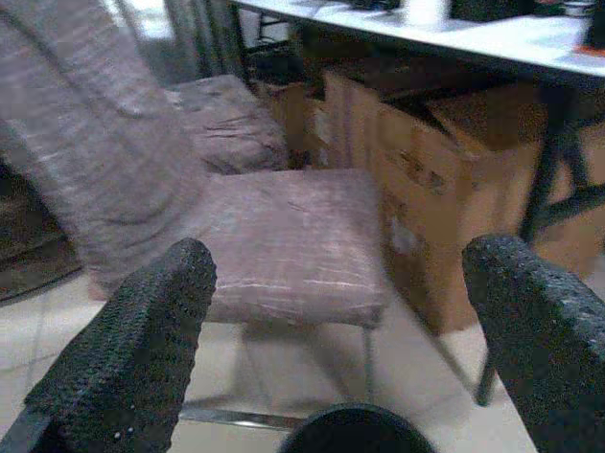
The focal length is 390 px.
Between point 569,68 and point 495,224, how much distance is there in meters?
0.398

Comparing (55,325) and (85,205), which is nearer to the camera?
(85,205)

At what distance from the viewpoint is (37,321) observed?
108.2 cm

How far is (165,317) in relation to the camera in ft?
0.238

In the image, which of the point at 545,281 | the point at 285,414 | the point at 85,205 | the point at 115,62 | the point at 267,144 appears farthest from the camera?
the point at 267,144

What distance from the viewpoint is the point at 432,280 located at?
2.887ft

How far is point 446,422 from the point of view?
79.7 cm

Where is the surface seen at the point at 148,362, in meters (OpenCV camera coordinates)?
(-0.026, 0.023, 0.066)

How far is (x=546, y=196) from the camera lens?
0.538 m

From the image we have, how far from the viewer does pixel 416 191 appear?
848 millimetres

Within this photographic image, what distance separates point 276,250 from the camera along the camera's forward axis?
2.163ft

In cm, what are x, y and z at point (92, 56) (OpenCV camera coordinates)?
(-34.6, -28.0, 64.3)

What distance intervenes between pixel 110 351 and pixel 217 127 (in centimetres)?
108.7

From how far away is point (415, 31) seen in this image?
0.653 m

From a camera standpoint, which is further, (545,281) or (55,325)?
(55,325)

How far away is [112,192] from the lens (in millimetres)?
620

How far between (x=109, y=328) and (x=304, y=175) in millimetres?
786

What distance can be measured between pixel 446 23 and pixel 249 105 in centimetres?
66.1

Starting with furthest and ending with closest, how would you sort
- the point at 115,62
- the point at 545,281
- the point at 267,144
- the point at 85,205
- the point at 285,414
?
the point at 267,144 → the point at 285,414 → the point at 115,62 → the point at 85,205 → the point at 545,281

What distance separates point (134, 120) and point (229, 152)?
0.300m

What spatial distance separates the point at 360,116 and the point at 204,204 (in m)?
0.468

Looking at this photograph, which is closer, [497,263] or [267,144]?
[497,263]

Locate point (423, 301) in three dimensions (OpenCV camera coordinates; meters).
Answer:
(0.292, 0.181, 0.943)
